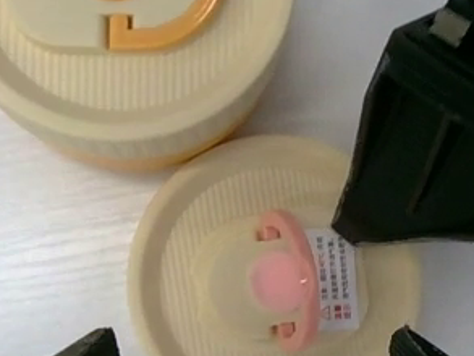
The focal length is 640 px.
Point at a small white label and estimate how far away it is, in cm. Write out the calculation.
Position in the image: (335, 254)
Edge pixels: (329, 230), (344, 331)
Apparent span = √((344 − 329)² + (331 − 230)²) = 102 px
Physical span ≈ 4.0 cm
Distance from the camera = focal length × physical span / apparent span = 640 × 4.0 / 102 = 25.1 cm
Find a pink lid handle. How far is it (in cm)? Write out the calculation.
Position in the image: (285, 282)
Edge pixels: (275, 210), (294, 349)
Apparent span = √((294 − 275)² + (349 − 210)²) = 140 px
Physical span ≈ 5.4 cm
Distance from the camera = focal length × physical span / apparent span = 640 × 5.4 / 140 = 24.7 cm
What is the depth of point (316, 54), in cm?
27.0
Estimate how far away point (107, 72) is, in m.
0.202
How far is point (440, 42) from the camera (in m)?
0.154
